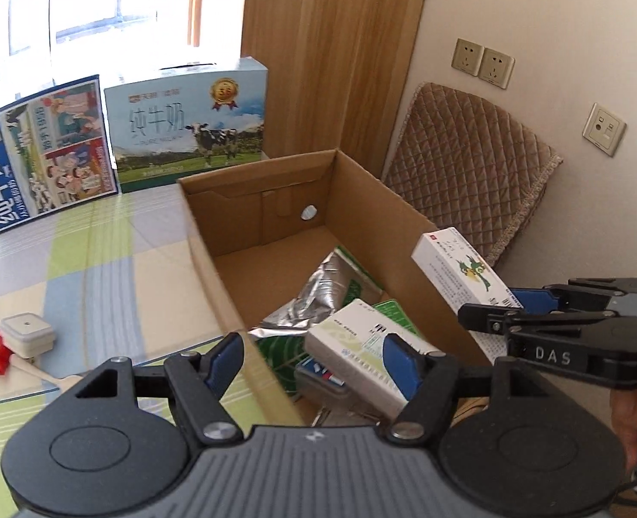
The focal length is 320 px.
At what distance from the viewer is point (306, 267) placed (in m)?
0.43

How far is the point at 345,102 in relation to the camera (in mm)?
768

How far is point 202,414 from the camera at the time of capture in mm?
65

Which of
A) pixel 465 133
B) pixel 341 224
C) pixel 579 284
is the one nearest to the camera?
pixel 579 284

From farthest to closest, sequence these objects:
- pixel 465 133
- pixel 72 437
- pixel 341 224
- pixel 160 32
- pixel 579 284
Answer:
pixel 160 32 → pixel 465 133 → pixel 341 224 → pixel 579 284 → pixel 72 437

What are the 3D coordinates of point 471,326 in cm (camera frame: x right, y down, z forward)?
(10.0, 4.4, 19.0)

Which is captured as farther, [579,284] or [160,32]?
[160,32]

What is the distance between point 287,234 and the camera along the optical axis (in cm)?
46.4

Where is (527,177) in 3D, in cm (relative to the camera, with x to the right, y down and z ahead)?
(44.0, -17.1, 55.5)

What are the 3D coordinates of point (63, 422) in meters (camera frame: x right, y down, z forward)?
(-0.058, 0.037, 0.048)

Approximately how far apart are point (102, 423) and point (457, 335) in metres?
0.34

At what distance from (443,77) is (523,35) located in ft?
0.89

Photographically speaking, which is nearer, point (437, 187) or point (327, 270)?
point (327, 270)

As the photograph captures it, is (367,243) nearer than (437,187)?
Yes

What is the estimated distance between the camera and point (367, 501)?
4.1 centimetres

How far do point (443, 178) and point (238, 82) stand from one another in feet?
1.77

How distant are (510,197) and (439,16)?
522 mm

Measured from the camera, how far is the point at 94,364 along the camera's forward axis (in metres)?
0.28

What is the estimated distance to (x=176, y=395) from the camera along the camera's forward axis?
0.239 feet

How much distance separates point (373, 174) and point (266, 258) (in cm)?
68.9

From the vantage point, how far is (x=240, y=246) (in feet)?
1.41

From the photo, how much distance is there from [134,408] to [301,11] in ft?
2.41

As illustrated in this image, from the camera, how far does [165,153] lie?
1.596ft
